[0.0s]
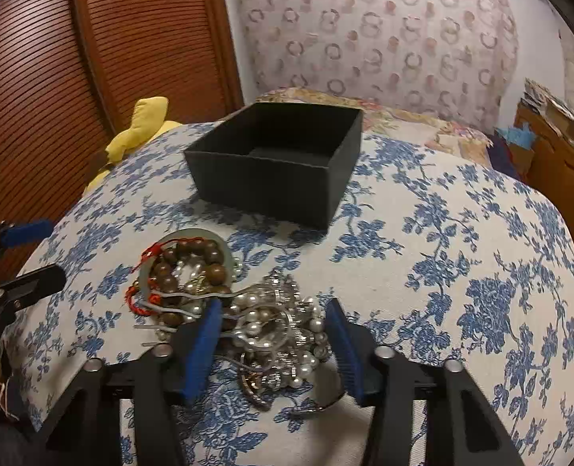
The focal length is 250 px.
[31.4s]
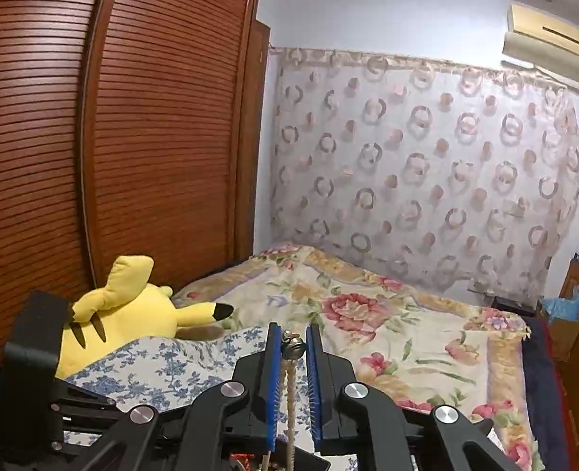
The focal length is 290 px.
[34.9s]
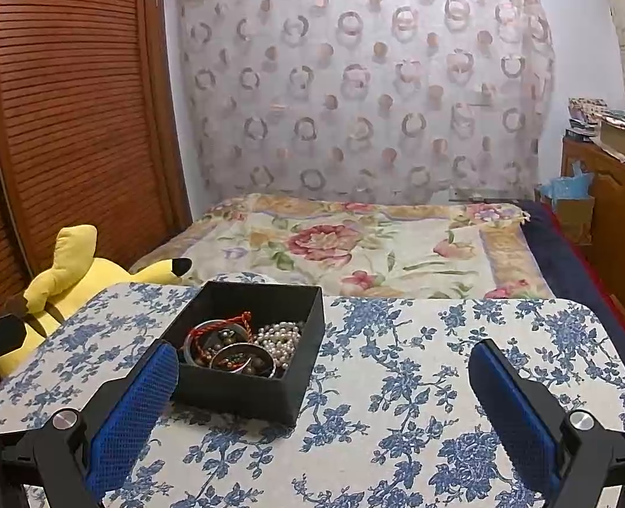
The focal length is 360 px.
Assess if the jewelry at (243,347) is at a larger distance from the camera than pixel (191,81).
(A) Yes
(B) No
B

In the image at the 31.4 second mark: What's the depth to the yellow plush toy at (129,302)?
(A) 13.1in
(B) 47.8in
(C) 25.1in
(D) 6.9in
C

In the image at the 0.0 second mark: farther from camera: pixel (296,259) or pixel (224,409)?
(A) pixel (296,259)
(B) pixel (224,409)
A

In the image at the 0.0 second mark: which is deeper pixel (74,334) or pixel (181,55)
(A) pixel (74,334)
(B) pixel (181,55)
B

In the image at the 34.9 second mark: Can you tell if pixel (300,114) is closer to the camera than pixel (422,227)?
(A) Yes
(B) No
B

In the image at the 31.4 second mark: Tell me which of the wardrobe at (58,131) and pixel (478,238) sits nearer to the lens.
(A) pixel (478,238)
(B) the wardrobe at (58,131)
B

